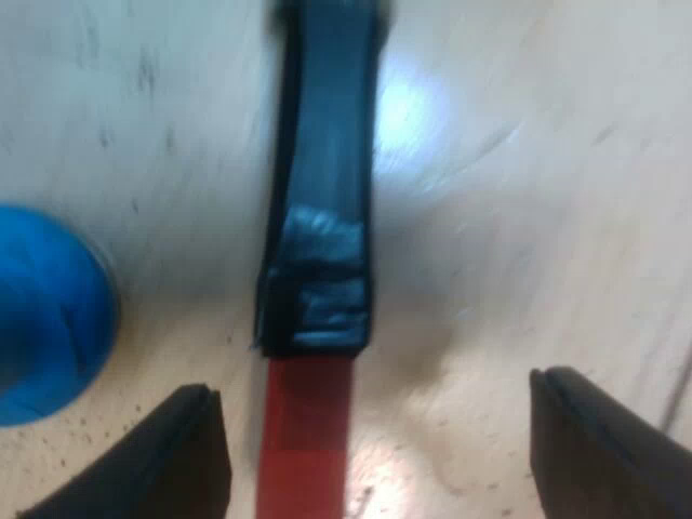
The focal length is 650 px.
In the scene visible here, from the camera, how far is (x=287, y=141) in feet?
0.447

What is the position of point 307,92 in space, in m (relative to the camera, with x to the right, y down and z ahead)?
(-0.010, -0.038, 0.134)

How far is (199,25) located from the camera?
154mm

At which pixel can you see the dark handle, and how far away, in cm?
[324, 161], 13.6 cm

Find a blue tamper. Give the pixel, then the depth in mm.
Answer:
(43, 314), 140 mm

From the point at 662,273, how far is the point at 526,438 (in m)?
0.058

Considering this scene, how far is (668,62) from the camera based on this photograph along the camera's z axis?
0.550 feet

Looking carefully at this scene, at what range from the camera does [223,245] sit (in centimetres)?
16.4

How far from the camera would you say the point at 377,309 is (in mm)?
171

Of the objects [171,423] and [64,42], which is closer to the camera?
[171,423]

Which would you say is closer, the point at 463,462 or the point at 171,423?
the point at 171,423

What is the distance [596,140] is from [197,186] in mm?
102

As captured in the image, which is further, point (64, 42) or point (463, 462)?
point (463, 462)

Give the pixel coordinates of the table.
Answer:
[542, 196]

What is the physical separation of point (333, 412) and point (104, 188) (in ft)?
0.263

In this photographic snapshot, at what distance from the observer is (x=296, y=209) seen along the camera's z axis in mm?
136

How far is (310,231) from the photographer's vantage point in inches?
5.37

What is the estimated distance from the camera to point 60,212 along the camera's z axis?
158mm

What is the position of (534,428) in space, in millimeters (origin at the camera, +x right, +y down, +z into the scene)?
(32, 27, 117)

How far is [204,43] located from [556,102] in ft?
0.287
